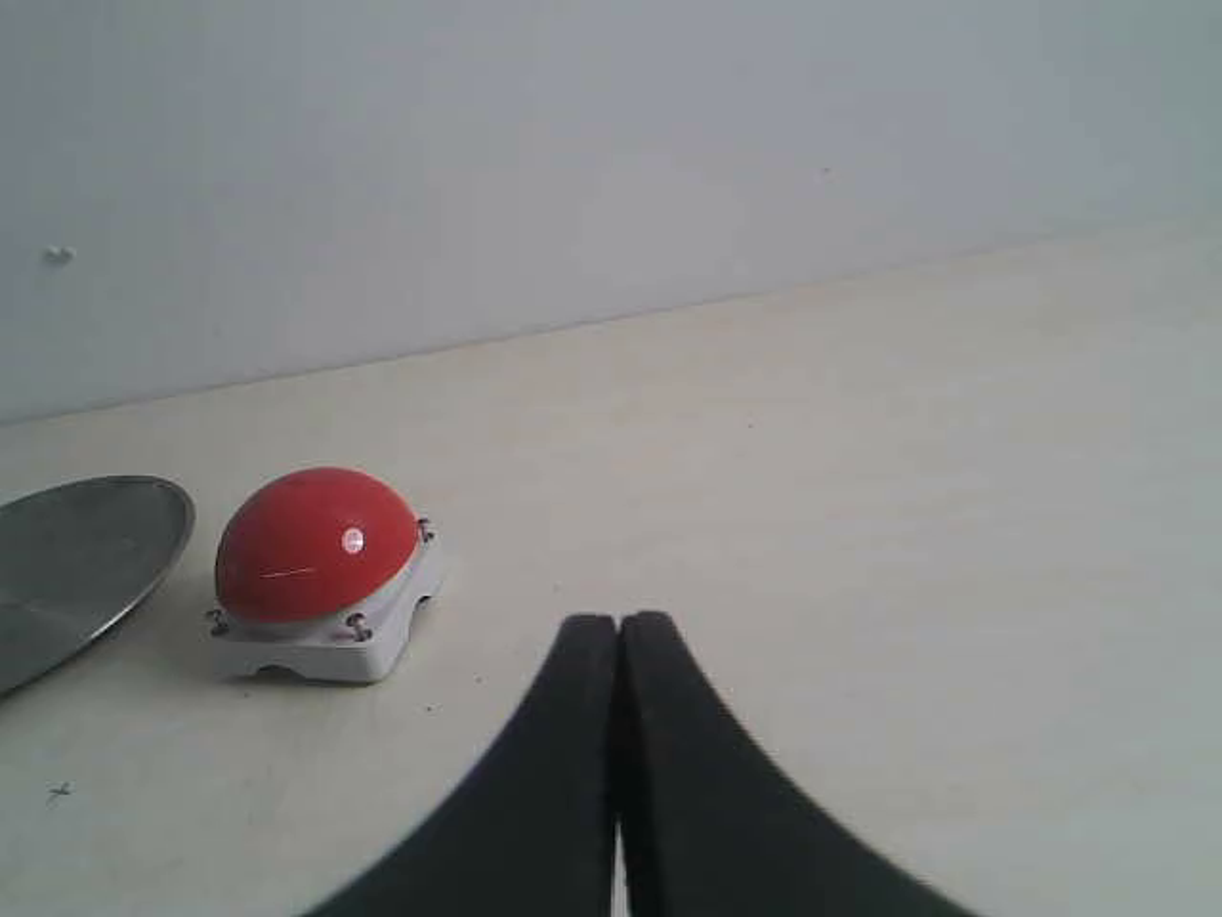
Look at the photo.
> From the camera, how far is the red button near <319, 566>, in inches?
Around 15.9 in.
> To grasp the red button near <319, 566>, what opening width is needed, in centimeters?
Just about 10.0 cm.
